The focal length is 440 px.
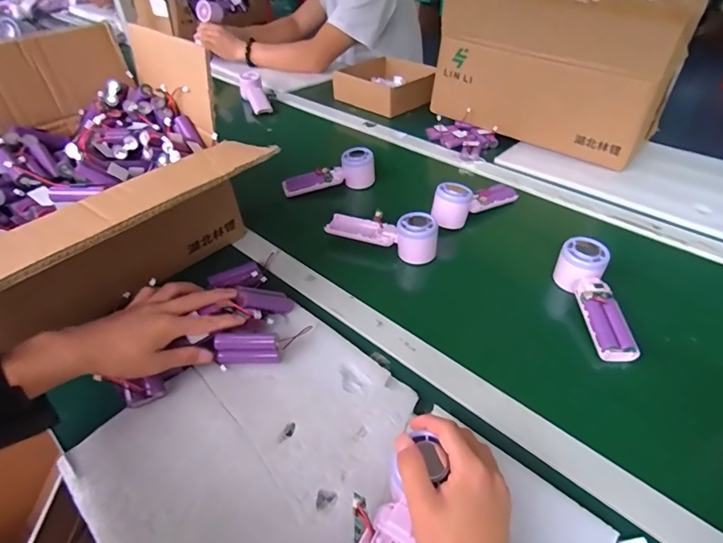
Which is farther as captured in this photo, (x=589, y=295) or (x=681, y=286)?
(x=681, y=286)

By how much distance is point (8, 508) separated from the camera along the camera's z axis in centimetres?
86.2

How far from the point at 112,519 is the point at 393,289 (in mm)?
422

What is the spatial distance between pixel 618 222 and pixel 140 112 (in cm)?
72.5

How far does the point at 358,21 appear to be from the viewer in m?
1.20

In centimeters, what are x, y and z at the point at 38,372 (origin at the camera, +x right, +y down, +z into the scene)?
(-26.9, 8.4, 36.5)

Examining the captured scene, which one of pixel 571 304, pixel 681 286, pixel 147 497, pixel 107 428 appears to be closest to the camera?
pixel 147 497

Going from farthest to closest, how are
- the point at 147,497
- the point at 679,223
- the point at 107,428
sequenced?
the point at 679,223 → the point at 107,428 → the point at 147,497

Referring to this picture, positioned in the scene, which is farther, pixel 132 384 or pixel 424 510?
pixel 132 384

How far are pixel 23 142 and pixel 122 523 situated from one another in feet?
1.53

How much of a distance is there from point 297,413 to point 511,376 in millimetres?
301

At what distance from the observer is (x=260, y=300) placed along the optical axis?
512mm

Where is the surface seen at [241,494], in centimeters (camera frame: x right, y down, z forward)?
(-10.4, 19.3, 37.9)

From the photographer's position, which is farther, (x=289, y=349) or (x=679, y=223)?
(x=679, y=223)

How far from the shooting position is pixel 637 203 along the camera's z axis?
734mm

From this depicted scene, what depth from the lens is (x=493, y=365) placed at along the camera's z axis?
595mm

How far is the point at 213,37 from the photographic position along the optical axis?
1.22 meters

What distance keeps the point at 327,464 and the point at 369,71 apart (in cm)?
105.9

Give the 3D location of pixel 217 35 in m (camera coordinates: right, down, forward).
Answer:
(-0.400, -0.656, 1.217)

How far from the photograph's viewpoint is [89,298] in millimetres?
515

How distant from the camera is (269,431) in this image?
1.390ft

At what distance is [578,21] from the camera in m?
0.71

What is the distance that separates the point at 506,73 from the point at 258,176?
2.147 feet
